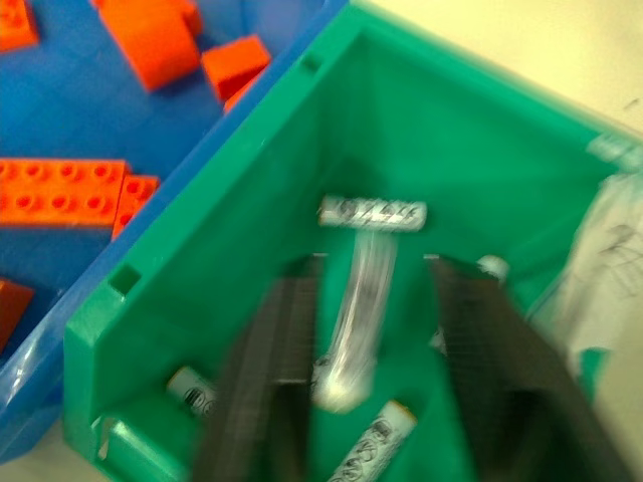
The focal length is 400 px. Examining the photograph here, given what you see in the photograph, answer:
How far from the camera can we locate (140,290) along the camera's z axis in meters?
0.102

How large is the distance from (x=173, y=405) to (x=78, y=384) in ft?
0.136

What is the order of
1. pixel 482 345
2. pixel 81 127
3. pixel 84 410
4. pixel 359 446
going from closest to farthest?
1. pixel 482 345
2. pixel 84 410
3. pixel 359 446
4. pixel 81 127

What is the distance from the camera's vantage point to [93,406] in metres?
0.108

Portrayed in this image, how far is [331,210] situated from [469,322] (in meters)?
0.118

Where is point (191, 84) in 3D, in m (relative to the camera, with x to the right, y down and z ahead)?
(-0.068, -0.085, 0.216)

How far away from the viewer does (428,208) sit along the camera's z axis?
196 mm

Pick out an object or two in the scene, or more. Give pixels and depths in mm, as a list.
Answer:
- blurred battery (355, 321): 173 mm

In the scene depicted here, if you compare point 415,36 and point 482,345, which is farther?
point 415,36

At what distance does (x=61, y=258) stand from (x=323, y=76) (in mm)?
139

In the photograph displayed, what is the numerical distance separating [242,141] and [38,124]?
5.89 inches

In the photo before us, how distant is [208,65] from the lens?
7.92 inches

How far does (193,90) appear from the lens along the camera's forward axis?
0.703ft

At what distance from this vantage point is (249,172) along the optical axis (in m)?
0.119

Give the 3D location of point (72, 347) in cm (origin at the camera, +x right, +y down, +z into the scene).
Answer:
(-6.2, 2.7, 9.9)

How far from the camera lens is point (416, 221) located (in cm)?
18.6

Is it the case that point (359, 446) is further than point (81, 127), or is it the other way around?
point (81, 127)

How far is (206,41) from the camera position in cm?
22.1
